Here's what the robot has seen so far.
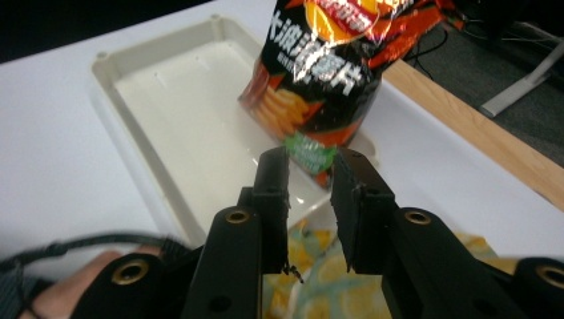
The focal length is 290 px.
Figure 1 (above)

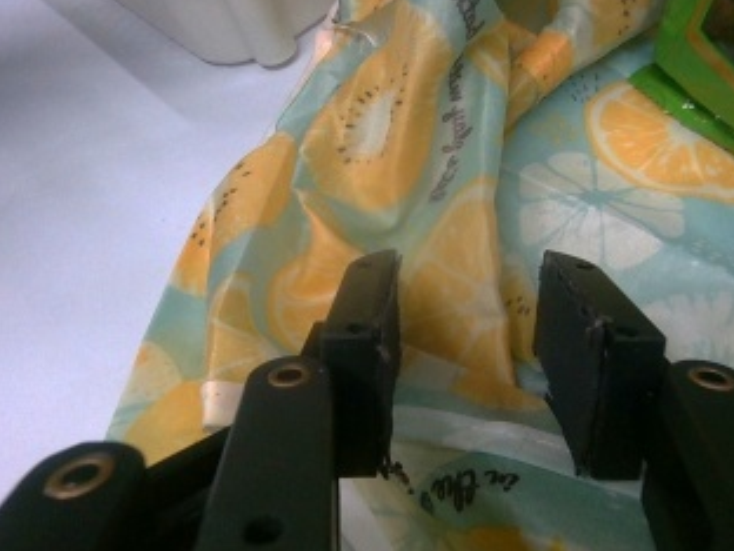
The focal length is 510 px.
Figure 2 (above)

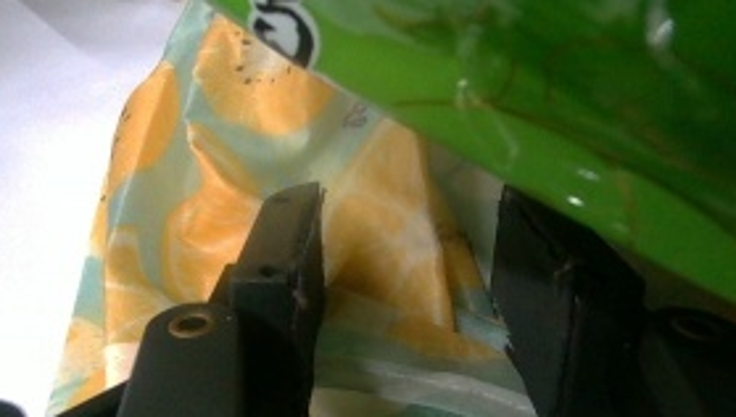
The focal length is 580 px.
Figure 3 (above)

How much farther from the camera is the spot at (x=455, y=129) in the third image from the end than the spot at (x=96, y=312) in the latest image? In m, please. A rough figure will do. 0.28 metres
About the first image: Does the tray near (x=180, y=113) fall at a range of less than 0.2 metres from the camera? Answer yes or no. no
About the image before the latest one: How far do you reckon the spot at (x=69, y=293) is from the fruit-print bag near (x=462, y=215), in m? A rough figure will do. about 0.12 metres
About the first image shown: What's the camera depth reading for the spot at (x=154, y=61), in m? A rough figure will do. about 0.40 metres
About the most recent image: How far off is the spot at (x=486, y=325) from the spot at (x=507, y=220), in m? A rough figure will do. about 0.02 metres
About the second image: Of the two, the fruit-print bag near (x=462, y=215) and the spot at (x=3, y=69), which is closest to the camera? the fruit-print bag near (x=462, y=215)
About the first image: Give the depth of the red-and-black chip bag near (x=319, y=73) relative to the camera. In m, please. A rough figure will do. about 0.24 metres
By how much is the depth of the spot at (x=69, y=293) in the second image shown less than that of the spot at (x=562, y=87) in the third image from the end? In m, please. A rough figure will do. 1.22 metres
